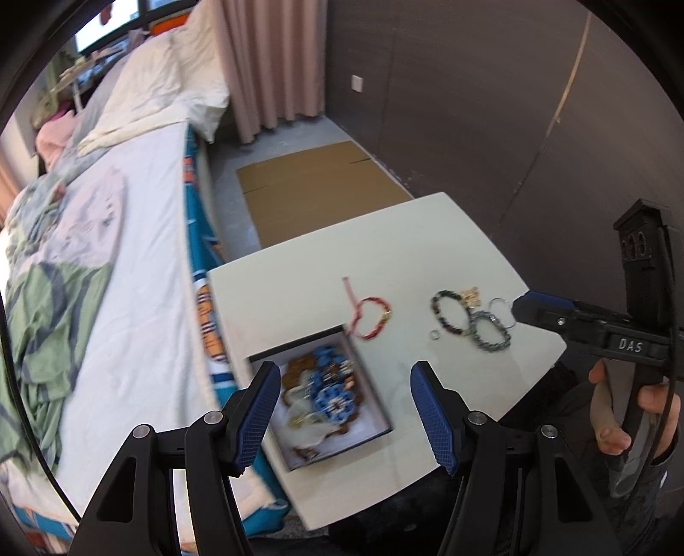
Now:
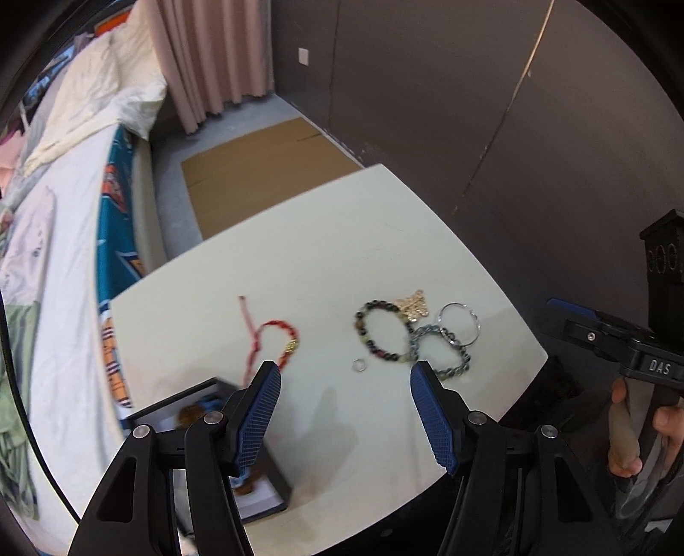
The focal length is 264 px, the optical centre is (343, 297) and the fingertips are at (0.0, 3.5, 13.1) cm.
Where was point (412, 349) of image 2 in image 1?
[471, 326]
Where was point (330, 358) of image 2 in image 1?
[414, 328]
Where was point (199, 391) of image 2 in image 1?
[317, 340]
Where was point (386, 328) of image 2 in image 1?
[452, 310]
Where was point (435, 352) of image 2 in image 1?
[486, 330]
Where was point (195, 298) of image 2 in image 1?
[301, 275]
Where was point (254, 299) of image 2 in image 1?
[354, 280]
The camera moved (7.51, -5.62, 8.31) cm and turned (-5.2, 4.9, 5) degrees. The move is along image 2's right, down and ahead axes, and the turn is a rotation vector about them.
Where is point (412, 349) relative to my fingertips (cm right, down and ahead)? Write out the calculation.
Same point in image 1: (471, 326)
Lens distortion: small
Without the rotation = (471, 326) rotated by (5.2, -4.9, -5) degrees = (445, 291)
Disparity in y = 291 - 349 = -58 px
Pixels from centre = 291 - 297 = -6 px
Depth = (focal length · move down - pixels from centre · move ahead) / disparity = (264 · (-5.62) - (-6) · 8.31) / (-58) = (-1483.68 - (-49.86)) / (-58) = -1433.82 / (-58) = 24.7 cm
Right of the camera ≈ 6.6 cm
Down from the camera ≈ 5.0 cm
From the fingertips = (right, down, depth) - fingertips = (6.6, 5.0, 24.7) - (0.0, 3.5, 13.1) = (6.6, 1.5, 11.6) cm
Would closing now pinch that exact spot? no
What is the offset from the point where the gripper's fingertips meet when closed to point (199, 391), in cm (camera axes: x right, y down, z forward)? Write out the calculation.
Same point in image 1: (317, 340)
Lens distortion: too large to triangulate
Depth by eye ≈ 17.8 cm
Right of the camera ≈ -11.6 cm
Down from the camera ≈ 7.6 cm
From the fingertips = (right, down, depth) - fingertips = (-11.6, 7.6, 17.8) - (0.0, 3.5, 13.1) = (-11.6, 4.1, 4.7) cm
Would closing now pinch that exact spot? no
